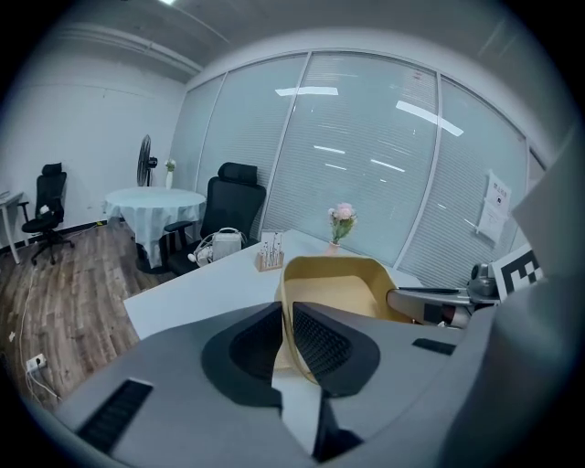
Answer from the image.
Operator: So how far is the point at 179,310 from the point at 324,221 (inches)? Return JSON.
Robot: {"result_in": 36.6}
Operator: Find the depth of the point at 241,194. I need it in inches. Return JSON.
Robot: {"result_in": 42.3}
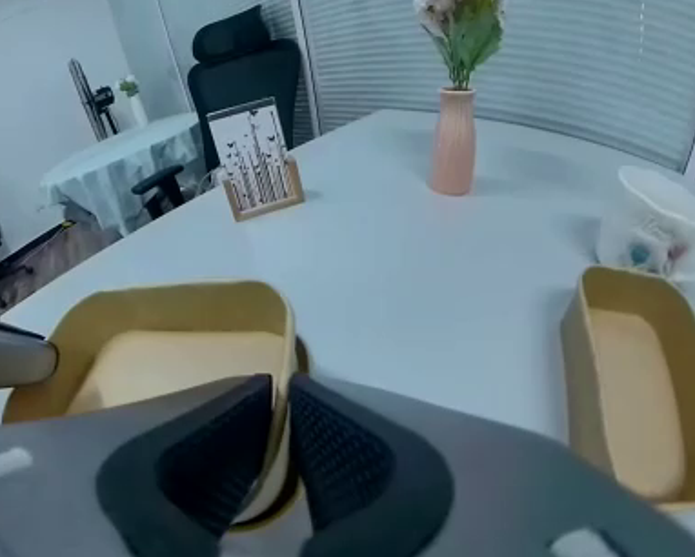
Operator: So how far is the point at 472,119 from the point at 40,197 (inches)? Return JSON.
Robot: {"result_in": 127.5}
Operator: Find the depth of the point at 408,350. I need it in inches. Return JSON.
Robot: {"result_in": 8.0}
